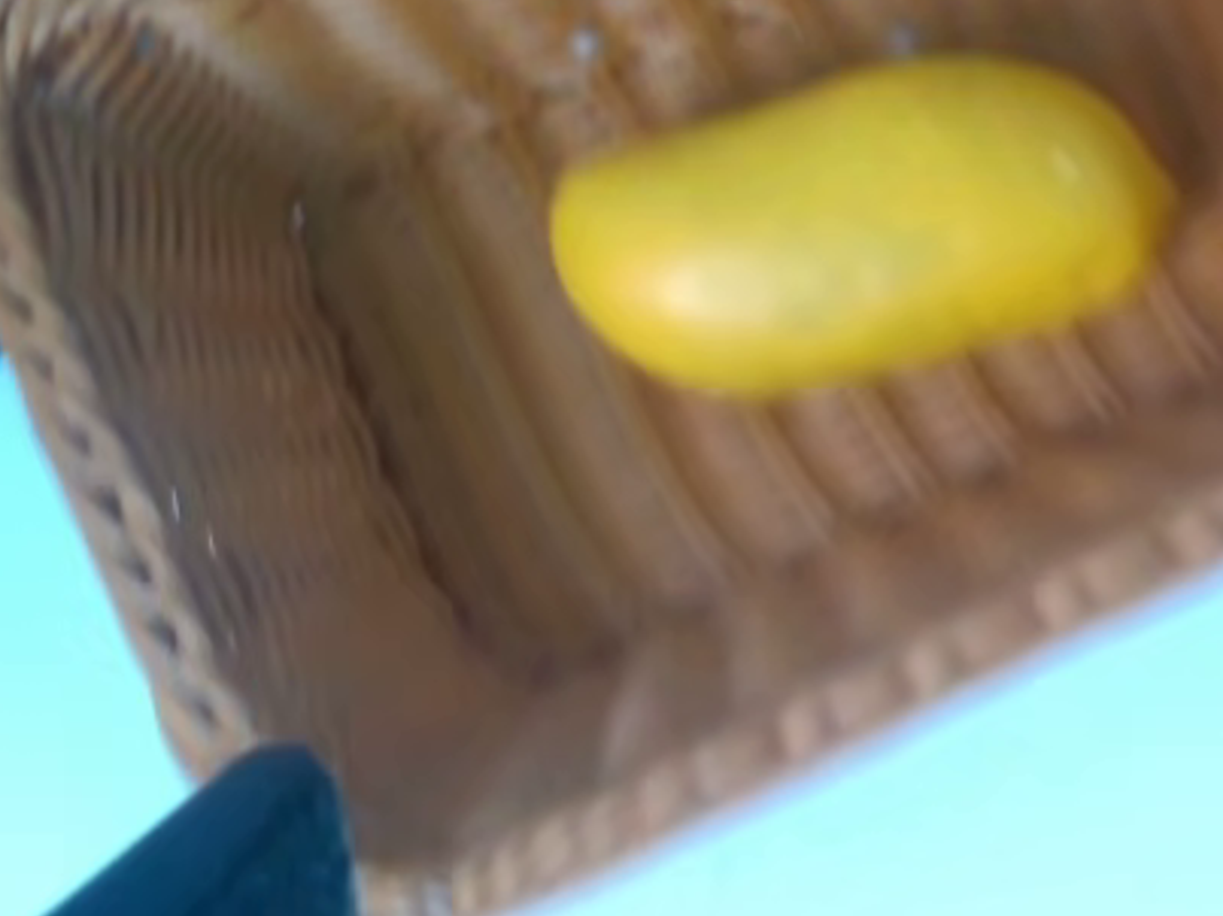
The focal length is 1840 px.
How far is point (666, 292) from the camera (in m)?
0.379
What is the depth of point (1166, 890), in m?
0.397
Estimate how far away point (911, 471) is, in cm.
41.4
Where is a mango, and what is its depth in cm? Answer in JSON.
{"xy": [863, 219], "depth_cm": 37.8}
